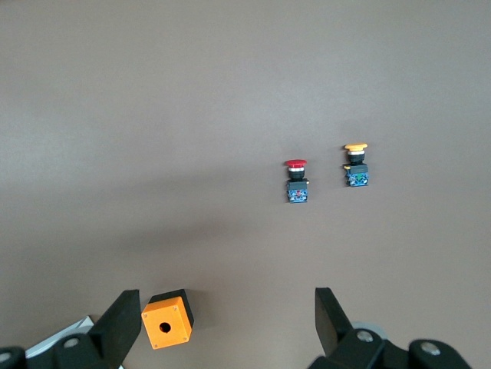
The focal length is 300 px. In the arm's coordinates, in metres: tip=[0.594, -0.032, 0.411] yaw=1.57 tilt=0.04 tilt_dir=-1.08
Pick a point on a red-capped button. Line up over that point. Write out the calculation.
Red-capped button: pixel (297, 163)
Spot straight below the gripper: (246, 188)
Offset right in the picture ≈ 0.094 m
Offset up in the picture ≈ 0.048 m
Picture right, in the arm's axes = (cos(yaw), sin(yaw)) = (cos(1.57), sin(1.57)) = (0.001, 1.000)
Picture up, in the arm's axes = (-sin(yaw), cos(yaw)) = (-1.000, 0.001)
Move = offset right * picture right + offset up * picture up = 0.094 * (0.001, 1.000) + 0.048 * (-1.000, 0.001) = (-0.048, 0.094) m
Goal = tip + move = (0.594, -0.032) + (-0.048, 0.094) = (0.546, 0.062) m
Length of the move = sqrt((-0.048)^2 + 0.094^2) = 0.106 m
Lined up to begin with (within 0.02 m)? 0.106 >= 0.02, so no
